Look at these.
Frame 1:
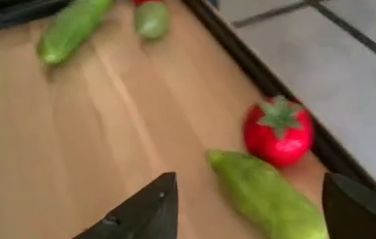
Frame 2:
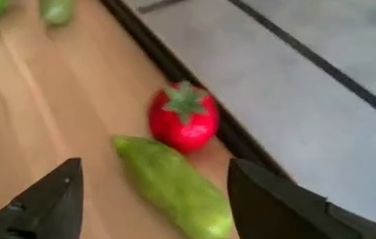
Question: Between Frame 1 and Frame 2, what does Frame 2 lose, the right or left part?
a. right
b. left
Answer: b.

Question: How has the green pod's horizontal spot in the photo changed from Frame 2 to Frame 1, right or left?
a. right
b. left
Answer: a.

